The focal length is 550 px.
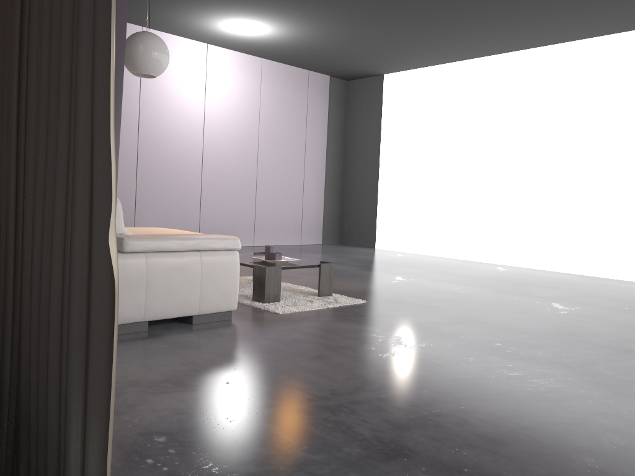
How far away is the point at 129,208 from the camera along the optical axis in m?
7.36

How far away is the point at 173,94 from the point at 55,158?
6866 millimetres

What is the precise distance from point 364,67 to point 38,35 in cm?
809

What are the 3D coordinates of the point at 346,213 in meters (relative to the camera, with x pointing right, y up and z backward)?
(0.54, -0.05, -10.02)

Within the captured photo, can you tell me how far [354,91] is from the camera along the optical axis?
996 cm

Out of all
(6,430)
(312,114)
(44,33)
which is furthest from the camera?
(312,114)

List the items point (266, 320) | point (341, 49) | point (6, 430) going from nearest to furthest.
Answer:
1. point (6, 430)
2. point (266, 320)
3. point (341, 49)

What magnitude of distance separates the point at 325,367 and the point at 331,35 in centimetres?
568

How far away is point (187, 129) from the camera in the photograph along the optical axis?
789 centimetres

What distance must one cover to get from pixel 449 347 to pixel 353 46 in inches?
224

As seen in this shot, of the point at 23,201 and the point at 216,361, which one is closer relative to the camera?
the point at 23,201

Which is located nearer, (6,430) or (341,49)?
(6,430)

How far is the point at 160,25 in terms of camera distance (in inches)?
286

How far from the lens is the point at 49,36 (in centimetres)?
120

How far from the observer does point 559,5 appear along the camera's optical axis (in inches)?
233

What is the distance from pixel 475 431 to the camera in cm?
194

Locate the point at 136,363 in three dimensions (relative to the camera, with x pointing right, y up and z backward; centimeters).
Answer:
(-83, -70, -252)

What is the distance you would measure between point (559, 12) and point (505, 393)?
5.15 meters

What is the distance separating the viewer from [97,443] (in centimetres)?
97

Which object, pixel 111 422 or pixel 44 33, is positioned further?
pixel 44 33

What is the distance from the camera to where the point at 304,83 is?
30.7 feet

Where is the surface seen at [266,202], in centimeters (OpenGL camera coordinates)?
(-83, 14, -891)

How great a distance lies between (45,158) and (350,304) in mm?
3211
